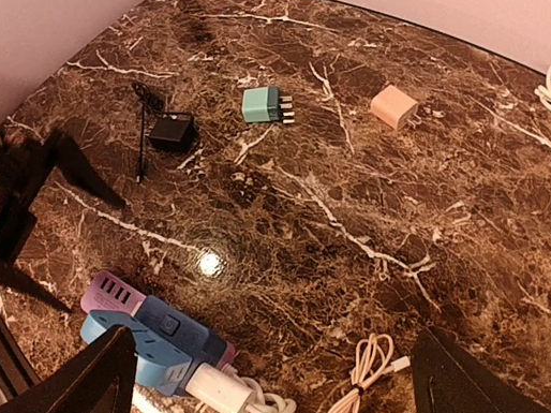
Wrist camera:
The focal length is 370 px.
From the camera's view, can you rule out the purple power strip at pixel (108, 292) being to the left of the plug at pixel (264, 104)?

No

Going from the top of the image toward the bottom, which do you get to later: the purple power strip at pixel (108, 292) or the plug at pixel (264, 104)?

The purple power strip

